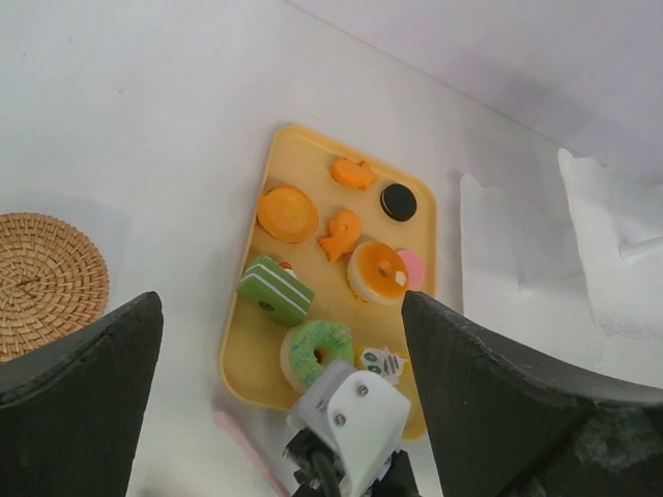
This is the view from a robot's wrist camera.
Can you tell me whether the yellow tray at column 305, row 152 or the woven coaster at column 11, row 280 is farther from the gripper's fingertips?
yellow tray
Locate the woven coaster at column 11, row 280 first; is the green donut on its left or right side in the image?
right
Okay, so there's the woven coaster at column 11, row 280. Is the green donut farther from the camera than that, or closer?
farther
